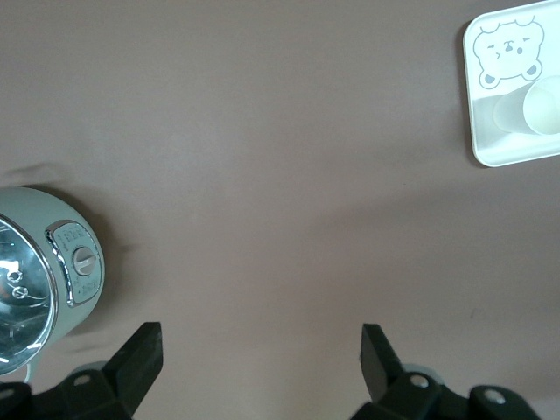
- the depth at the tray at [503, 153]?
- around 52.2 centimeters
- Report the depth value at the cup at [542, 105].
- around 48.6 centimeters
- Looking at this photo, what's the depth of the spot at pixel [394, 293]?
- around 56.7 centimeters
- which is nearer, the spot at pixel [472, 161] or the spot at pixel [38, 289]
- the spot at pixel [38, 289]
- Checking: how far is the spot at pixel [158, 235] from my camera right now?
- around 55.2 centimeters
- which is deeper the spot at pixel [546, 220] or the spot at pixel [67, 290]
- the spot at pixel [546, 220]
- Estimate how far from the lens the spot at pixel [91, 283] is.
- around 49.0 centimeters
